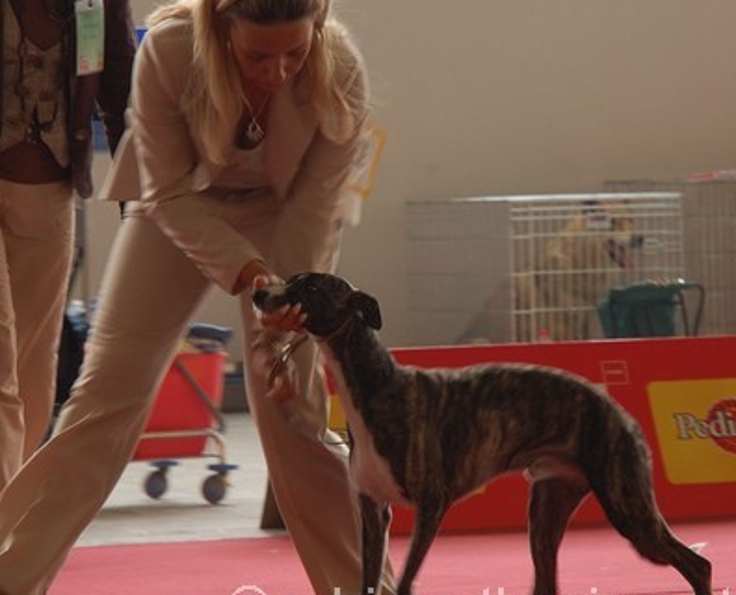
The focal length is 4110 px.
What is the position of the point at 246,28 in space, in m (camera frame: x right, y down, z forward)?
(-0.19, -0.41, 6.29)

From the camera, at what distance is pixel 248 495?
12662 mm

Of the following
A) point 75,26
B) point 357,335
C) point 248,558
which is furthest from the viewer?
point 248,558

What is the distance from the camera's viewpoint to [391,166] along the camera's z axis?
19.5 metres

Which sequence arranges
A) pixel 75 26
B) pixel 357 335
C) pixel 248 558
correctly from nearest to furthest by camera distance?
pixel 357 335, pixel 75 26, pixel 248 558

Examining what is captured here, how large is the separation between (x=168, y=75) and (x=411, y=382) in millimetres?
631

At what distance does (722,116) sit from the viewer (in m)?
20.5

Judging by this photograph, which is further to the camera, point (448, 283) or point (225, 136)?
point (448, 283)

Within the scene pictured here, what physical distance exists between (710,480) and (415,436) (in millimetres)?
4616

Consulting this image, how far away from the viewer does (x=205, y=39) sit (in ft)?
21.1

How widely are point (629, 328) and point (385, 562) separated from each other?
33.6ft

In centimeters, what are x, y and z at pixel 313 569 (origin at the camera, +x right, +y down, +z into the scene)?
(-9, 46, 691)

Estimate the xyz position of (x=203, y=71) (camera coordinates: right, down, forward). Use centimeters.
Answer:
(-26, -36, 651)

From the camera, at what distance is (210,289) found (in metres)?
7.00

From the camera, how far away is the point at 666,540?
6.71 meters

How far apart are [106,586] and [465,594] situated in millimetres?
975

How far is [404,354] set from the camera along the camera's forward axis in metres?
10.5

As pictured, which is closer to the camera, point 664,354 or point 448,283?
point 664,354

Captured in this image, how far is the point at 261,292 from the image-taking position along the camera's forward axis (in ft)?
21.0

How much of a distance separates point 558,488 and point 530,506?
8 cm

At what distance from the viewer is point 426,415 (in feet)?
21.4

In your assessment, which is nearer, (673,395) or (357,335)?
(357,335)

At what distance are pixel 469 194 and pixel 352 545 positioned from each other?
42.3 feet
